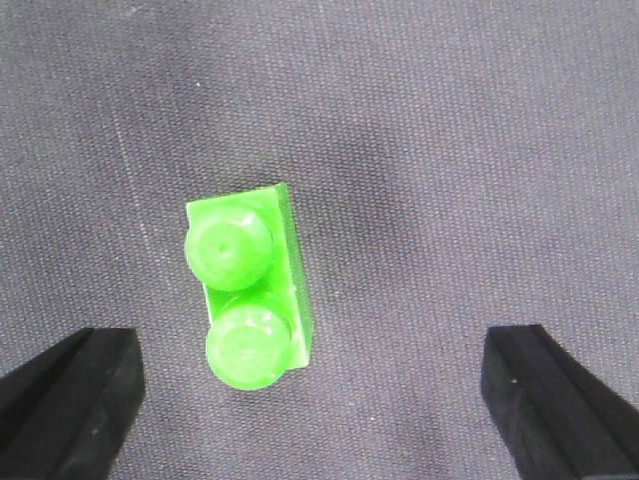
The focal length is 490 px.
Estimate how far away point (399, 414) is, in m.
0.199
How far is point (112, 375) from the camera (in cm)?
9.0
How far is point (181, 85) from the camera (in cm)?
19.5
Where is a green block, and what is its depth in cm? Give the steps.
Pixel: (243, 247)
Edge pixels: (231, 195), (269, 384)
Span in the image = √((269 - 231)² + (384 - 195)²) = 193 px
Actual span ≈ 5.4 cm
Distance = focal length × actual span / span in the image = 490 × 5.4 / 193 = 13.7 cm
